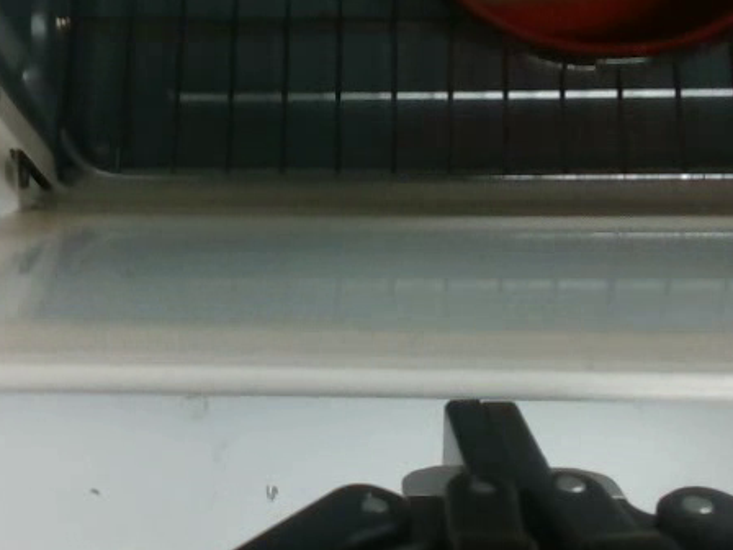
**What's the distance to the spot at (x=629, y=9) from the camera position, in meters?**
0.400

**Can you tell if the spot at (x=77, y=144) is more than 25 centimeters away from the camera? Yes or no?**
yes

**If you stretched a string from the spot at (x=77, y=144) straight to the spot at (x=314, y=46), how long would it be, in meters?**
0.118

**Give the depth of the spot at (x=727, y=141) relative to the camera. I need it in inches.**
17.4

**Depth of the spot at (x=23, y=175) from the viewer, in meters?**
0.384

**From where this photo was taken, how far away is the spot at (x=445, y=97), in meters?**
0.450

